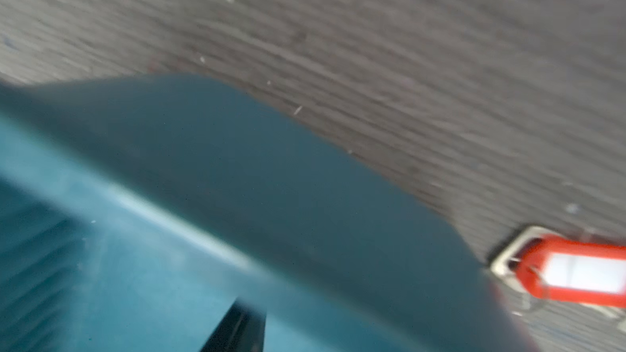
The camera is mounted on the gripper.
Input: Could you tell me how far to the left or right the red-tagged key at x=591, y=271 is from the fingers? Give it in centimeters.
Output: right 8.8
